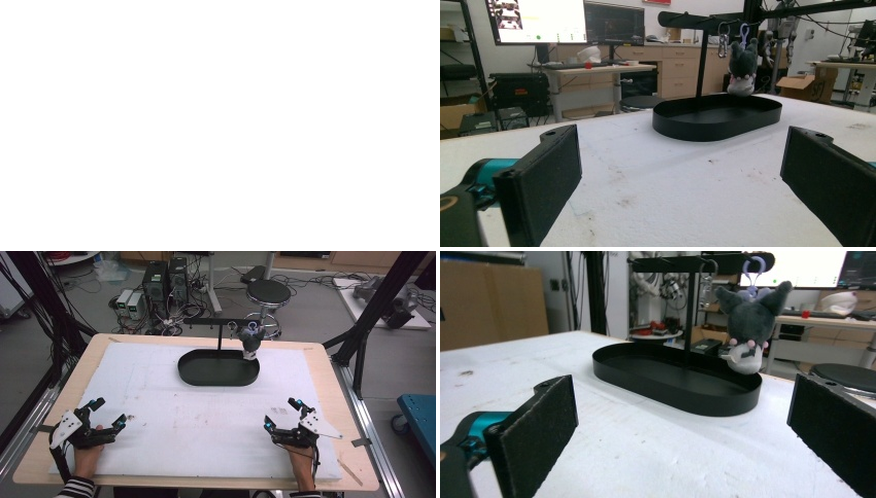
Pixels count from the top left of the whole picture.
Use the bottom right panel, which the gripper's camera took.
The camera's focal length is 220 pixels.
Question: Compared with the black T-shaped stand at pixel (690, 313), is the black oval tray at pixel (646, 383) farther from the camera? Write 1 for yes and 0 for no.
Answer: 0

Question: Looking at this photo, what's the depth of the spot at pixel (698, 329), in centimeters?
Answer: 276.5

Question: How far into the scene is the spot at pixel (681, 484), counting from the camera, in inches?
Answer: 7.2

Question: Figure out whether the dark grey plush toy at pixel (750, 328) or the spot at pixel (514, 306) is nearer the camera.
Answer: dark grey plush toy at pixel (750, 328)

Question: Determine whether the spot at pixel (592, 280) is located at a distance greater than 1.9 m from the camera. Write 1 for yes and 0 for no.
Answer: 0

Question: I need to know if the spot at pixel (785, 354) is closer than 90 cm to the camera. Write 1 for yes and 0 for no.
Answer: 0

